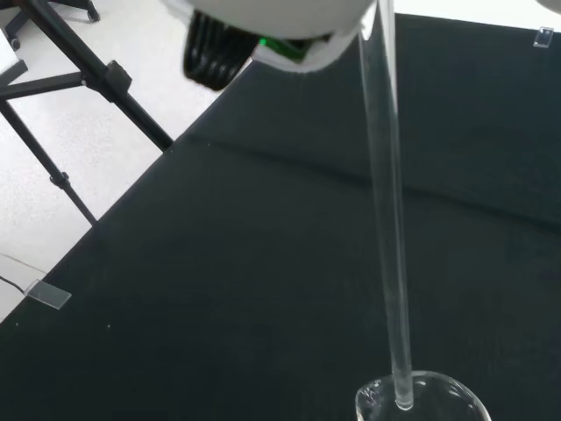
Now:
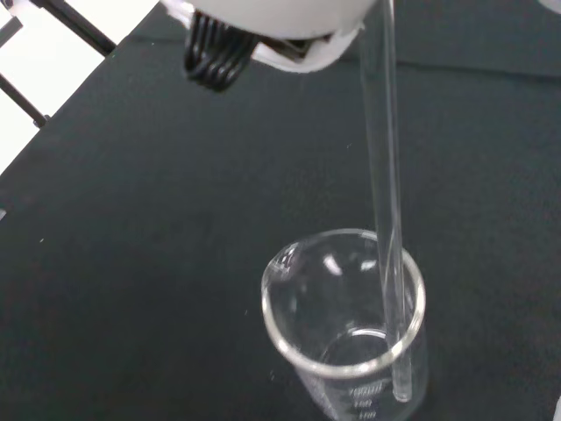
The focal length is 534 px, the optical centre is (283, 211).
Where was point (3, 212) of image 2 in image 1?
[69, 295]
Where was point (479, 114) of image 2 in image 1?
[505, 254]
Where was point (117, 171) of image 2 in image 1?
[178, 265]
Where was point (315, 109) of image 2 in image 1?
[359, 228]
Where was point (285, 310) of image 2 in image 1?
out of view
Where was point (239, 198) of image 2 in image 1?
[293, 305]
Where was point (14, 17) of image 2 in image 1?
[21, 59]
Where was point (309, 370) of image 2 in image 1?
out of view
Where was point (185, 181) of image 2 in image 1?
[242, 282]
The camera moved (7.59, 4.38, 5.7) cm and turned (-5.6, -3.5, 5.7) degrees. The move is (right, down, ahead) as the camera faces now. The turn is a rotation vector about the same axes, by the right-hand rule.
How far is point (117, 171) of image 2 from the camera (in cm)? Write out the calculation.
Match in image 1: (178, 265)
Lens distortion: small
Corrected for the turn = (178, 265) rotated by (5.6, 3.5, -5.7) degrees = (215, 221)
Shift in x = 215 - 117 = 98 px
Pixels from centre = 215 - 283 = -68 px
Depth = (focal length * move right - pixels from centre * move ahead) / shift = (534 * 7.59 - (-68) * 5.7) / 98 = (4053.06 - (-387.6)) / 98 = 4440.66 / 98 = 45.3 cm
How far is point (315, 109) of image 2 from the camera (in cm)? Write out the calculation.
Match in image 1: (359, 228)
Lens distortion: small
Corrected for the turn = (359, 228) rotated by (5.6, 3.5, -5.7) degrees = (392, 166)
Shift in x = 392 - 315 = 77 px
Pixels from centre = 392 - 283 = 109 px
Depth = (focal length * move right - pixels from centre * move ahead) / shift = (534 * 7.59 - 109 * 5.7) / 77 = (4053.06 - 621.3) / 77 = 3431.76 / 77 = 44.6 cm
